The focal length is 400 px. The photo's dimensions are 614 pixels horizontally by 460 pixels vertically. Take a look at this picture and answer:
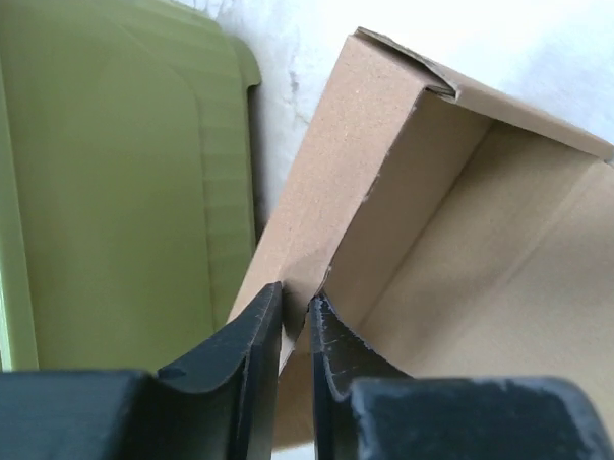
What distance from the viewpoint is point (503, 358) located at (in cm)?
18.8

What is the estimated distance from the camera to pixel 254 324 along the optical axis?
102mm

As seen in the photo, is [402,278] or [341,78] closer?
[341,78]

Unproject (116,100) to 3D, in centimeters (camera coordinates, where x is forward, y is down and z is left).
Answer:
(20.1, -6.6, 9.6)

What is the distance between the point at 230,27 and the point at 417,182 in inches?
8.52

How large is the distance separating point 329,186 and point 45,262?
0.137 meters

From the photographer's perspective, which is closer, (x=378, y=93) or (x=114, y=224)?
(x=378, y=93)

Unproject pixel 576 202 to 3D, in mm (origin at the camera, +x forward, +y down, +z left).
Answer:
(159, -11, -112)

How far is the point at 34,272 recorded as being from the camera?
17.4cm

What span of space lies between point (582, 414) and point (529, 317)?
0.168m

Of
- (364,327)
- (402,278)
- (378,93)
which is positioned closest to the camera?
(378,93)

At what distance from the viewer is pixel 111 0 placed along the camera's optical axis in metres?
0.208

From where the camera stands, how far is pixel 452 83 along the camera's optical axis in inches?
3.64

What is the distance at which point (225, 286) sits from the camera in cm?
26.0

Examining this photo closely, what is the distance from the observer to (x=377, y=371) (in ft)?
0.242

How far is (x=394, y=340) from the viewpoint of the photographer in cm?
23.0

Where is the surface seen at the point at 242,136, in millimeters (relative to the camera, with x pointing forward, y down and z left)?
(268, -63, 43)

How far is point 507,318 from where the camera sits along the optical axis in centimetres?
18.4

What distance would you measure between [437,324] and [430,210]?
6.2 centimetres

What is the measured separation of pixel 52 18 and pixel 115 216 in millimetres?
93

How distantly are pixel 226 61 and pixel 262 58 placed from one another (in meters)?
0.038

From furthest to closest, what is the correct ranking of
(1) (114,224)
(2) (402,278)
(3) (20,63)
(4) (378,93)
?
(2) (402,278)
(1) (114,224)
(3) (20,63)
(4) (378,93)
